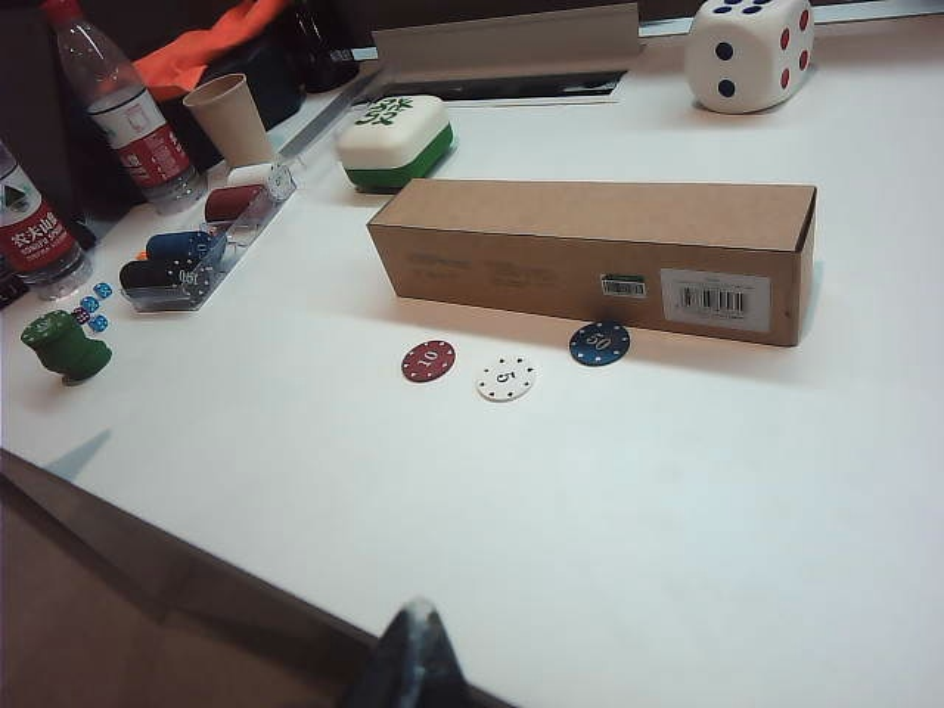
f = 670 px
the white chip near (505, 379) est. width (cm) ... 3.8
the blue chip near (599, 342) grasp width (cm) ... 3.9
the blue chip near (599, 342) depth (cm) ... 42.9
nearest pick (the rectangular box, the large die) ... rectangular box
